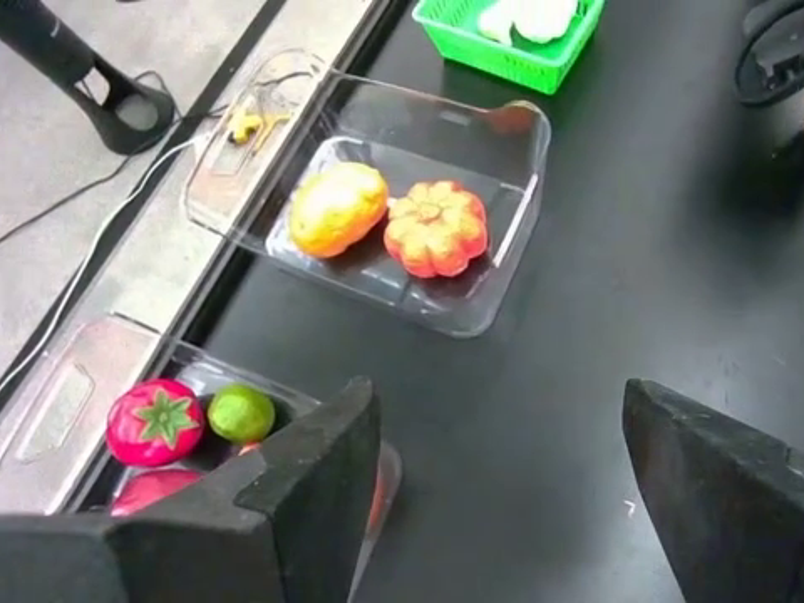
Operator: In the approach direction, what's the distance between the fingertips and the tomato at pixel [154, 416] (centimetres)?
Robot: 25.9 centimetres along the approach axis.
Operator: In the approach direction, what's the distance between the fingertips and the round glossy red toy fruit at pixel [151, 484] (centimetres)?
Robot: 23.0 centimetres along the approach axis.
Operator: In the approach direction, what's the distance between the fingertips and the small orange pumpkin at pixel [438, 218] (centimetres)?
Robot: 31.9 centimetres along the approach axis.
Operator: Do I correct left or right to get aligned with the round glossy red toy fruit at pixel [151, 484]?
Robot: Left, that's it.
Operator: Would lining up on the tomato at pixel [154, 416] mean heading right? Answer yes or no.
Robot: no
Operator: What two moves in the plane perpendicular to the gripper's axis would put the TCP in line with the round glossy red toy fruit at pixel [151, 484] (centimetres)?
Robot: You'd move 23.4 centimetres left and 20.2 centimetres down.
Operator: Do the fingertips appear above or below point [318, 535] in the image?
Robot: In the image, the fingertips are above point [318, 535].
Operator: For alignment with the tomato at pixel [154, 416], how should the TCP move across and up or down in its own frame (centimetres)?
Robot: Move the gripper 23.9 centimetres left and 16.2 centimetres down.
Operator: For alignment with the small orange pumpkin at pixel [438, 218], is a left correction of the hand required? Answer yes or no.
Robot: yes
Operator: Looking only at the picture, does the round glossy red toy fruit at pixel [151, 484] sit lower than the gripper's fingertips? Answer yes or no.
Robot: Yes.
